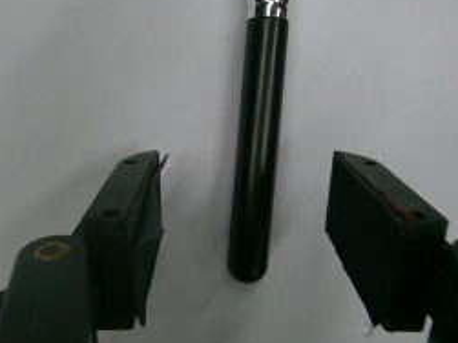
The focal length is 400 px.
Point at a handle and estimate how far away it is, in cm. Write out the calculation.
Location: (260, 126)
Endpoints: (239, 110), (279, 114)
Size in pixels = √((279 − 239)² + (114 − 110)²) = 40 px
Physical size ≈ 1.1 cm
Depth = focal length × physical size / size in pixels = 400 × 1.1 / 40 = 11.0 cm
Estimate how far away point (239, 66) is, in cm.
11.9
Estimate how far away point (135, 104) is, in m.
0.12
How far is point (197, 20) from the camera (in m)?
0.12
